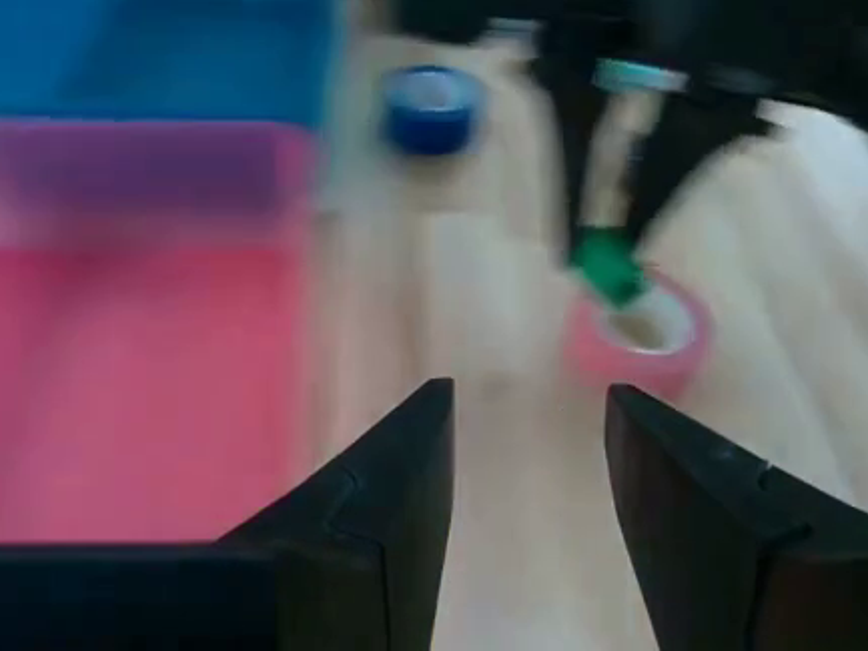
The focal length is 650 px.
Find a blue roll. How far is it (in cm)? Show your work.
Position in the image: (425, 109)
Edge pixels: (382, 107), (480, 117)
Size in pixels = √((480 − 382)² + (117 − 107)²) = 99 px
True size ≈ 5.8 cm
Depth = focal length × true size ÷ size in pixels = 650 × 5.8 ÷ 99 = 38.1 cm
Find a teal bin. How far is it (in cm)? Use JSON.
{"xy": [127, 51], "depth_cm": 42.4}
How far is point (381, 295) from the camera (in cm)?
31.7
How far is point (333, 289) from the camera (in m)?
0.317
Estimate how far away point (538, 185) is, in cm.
38.0
